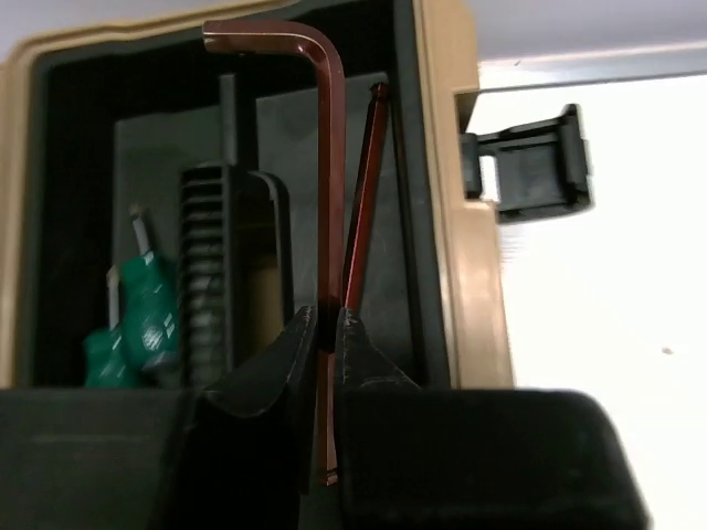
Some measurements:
Operator: Which is closer to the camera if you compare the point at column 285, row 377 and the point at column 376, row 50?
Robot: The point at column 285, row 377 is the nearer one.
Operator: How far do you reckon the point at column 307, row 122 is from the point at column 285, row 377? Round it.
Robot: My estimate is 7 inches.
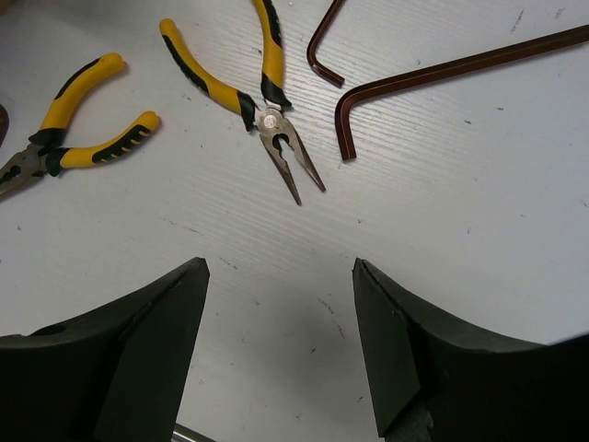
Operator: Which is closer to the camera if you compare the point at column 189, row 319 and the point at column 80, row 110?
Robot: The point at column 189, row 319 is the nearer one.
Operator: How far do you reckon the point at column 301, row 77 is from the point at column 304, row 305? Round it.
Robot: My estimate is 6 inches.
